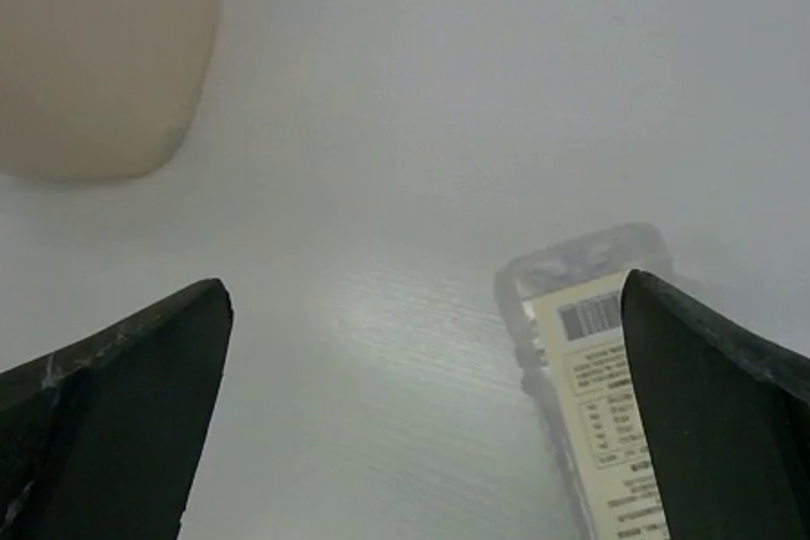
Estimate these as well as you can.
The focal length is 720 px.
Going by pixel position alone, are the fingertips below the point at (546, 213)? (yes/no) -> Yes
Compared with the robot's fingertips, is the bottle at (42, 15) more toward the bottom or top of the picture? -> Top
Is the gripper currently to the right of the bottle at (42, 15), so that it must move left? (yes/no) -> Yes
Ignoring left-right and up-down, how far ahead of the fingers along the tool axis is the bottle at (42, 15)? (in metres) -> 0.240
